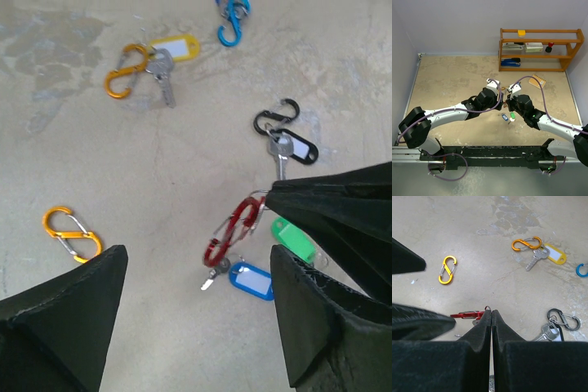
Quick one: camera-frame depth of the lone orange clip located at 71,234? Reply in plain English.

Measured from the camera, the lone orange clip located at 71,234 is 9.7 inches away.

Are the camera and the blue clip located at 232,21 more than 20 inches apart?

No

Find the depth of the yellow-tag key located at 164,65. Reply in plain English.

In this image, the depth of the yellow-tag key located at 164,65 is roughly 11.1 inches.

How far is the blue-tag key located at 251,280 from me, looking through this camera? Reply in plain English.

Seen from the camera, the blue-tag key located at 251,280 lies at a depth of 10.4 inches.

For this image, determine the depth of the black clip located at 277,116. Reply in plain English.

The distance between the camera and the black clip located at 277,116 comes out to 11.5 inches.

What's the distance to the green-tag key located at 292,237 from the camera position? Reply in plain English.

The camera depth at the green-tag key located at 292,237 is 10.9 inches.

